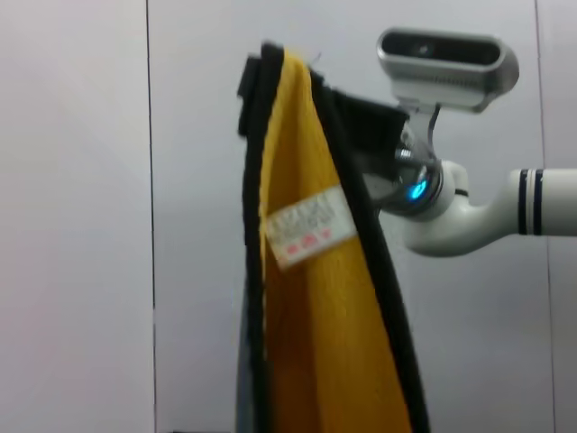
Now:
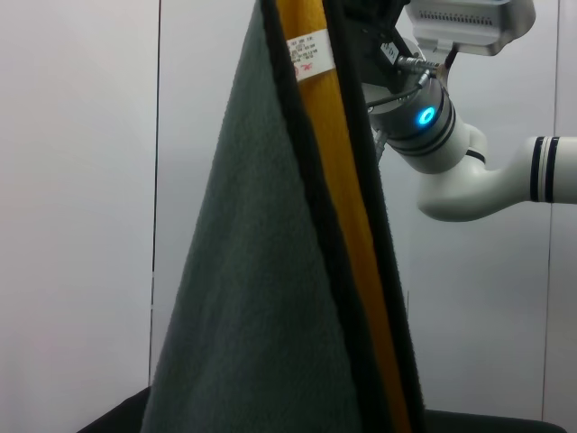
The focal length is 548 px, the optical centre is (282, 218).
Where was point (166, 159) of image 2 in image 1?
[161, 211]
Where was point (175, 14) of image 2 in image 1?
[163, 70]
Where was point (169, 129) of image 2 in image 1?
[163, 181]
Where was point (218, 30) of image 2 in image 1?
[207, 82]
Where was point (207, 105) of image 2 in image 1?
[200, 156]
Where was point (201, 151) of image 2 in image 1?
[196, 201]
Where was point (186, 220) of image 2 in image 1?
[184, 271]
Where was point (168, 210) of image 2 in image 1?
[165, 262]
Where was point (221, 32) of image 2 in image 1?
[209, 85]
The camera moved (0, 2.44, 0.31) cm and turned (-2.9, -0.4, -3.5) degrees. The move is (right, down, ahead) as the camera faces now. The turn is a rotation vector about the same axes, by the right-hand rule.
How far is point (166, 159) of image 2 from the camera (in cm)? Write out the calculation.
Match in image 1: (161, 211)
Lens distortion: small
Without the rotation = (161, 211) rotated by (2.9, 0.4, 3.5) degrees = (166, 176)
Parallax in y = 176 - 159 = 17 px
Pixels from centre = 176 - 218 = -42 px
Depth = (focal length × move down - pixels from centre × move ahead) / parallax = (548 × 2.44 - (-42) × 0.31) / 17 = (1337.12 - (-13.02)) / 17 = 1350.14 / 17 = 79.4 cm
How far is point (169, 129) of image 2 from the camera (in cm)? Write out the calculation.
Match in image 1: (163, 181)
Lens distortion: small
Without the rotation = (163, 181) rotated by (2.9, 0.4, 3.5) degrees = (170, 146)
Parallax in y = 146 - 129 = 17 px
Pixels from centre = 146 - 218 = -72 px
Depth = (focal length × move down - pixels from centre × move ahead) / parallax = (548 × 2.44 - (-72) × 0.31) / 17 = (1337.12 - (-22.32)) / 17 = 1359.44 / 17 = 80.0 cm
